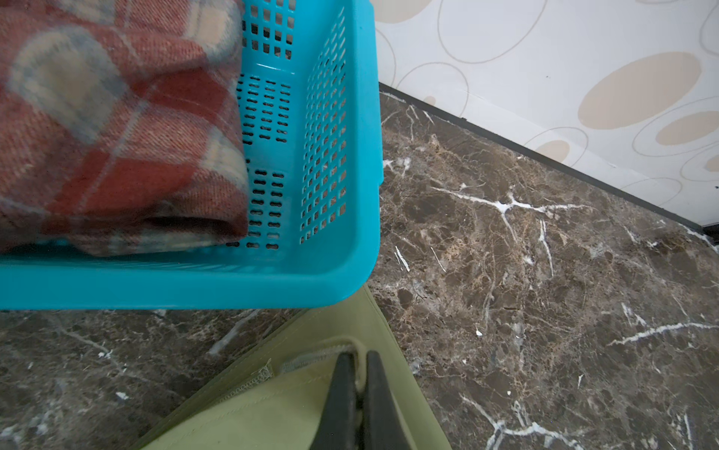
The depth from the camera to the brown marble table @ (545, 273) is three hundred seven millimetres.
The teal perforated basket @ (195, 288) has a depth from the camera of ninety-nine millimetres.
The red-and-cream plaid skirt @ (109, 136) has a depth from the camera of one hundred forty-one millimetres.
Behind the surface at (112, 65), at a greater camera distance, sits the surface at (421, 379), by eighty-six millimetres.
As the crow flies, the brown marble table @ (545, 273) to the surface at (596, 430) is one hundred fifty-three millimetres.
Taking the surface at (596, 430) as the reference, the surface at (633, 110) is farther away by seventy millimetres.
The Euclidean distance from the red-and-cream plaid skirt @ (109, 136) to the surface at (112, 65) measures thirty-five millimetres.
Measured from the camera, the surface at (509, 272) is two hundred eighty-nine millimetres away.
